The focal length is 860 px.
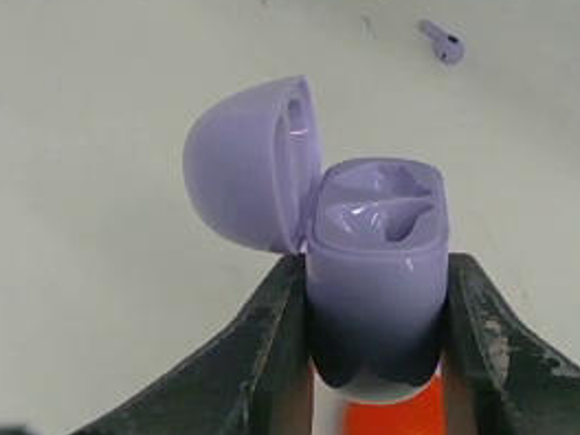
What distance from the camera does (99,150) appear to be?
0.41m

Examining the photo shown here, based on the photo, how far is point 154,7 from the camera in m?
0.45

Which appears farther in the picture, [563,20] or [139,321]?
[563,20]

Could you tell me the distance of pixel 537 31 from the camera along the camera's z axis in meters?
0.46

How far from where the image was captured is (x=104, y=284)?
14.81 inches

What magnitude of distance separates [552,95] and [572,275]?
0.349 feet

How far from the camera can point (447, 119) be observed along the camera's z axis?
42.9cm

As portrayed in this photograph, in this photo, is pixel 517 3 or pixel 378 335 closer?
pixel 378 335

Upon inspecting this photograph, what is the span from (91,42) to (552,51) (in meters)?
0.24

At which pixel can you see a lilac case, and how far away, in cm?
(383,225), 12.1 cm

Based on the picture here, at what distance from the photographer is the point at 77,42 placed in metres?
0.44

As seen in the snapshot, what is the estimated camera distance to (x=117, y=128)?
16.36 inches

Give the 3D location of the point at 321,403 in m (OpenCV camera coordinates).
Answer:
(0.014, 0.075, 0.356)

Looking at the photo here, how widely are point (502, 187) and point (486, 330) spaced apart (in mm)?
318

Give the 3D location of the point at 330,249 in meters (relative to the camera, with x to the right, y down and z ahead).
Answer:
(0.006, 0.004, 0.114)

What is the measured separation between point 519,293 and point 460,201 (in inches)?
2.09

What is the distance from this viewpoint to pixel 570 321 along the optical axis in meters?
0.38

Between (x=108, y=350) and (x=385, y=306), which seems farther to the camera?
(x=108, y=350)
